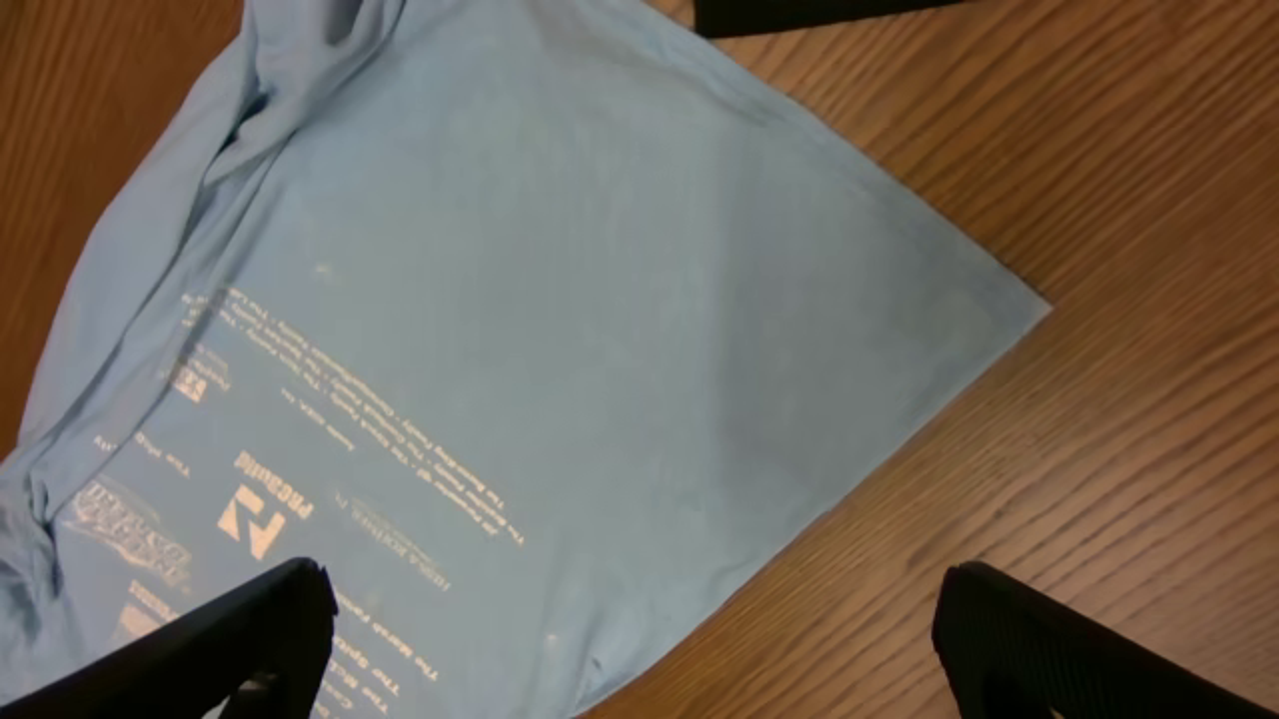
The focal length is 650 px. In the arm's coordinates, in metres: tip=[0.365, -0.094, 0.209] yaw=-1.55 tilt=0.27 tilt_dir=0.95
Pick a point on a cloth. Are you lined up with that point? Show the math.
Cloth: pixel (516, 318)
Where the gripper would land: (740, 312)
Gap right in the picture ≈ -0.112 m
Gap up in the picture ≈ -0.009 m
Picture right, in the arm's axes = (cos(yaw), sin(yaw)) = (cos(-1.55), sin(-1.55)) = (0.021, -1.000)
Picture up, in the arm's axes = (-sin(yaw), cos(yaw)) = (1.000, 0.021)
Move = gap right * picture right + gap up * picture up = -0.112 * (0.021, -1.000) + (-0.009) * (1.000, 0.021) = (-0.011, 0.112) m
Goal = tip + move = (0.365, -0.094) + (-0.011, 0.112) = (0.354, 0.018) m
Distance to move = sqrt((-0.011)^2 + 0.112^2) = 0.113 m
Lined up (within 0.02 m)? 0.113 >= 0.02, so no
